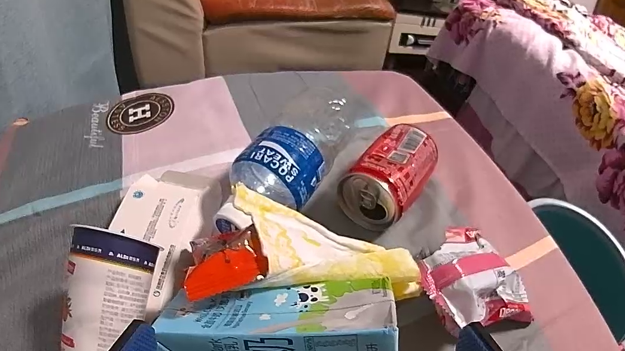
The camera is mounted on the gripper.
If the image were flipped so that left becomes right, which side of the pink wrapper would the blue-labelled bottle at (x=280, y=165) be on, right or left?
Right.
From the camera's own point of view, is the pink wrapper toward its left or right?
Right.
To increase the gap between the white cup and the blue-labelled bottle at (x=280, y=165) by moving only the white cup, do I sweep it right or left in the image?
Left.
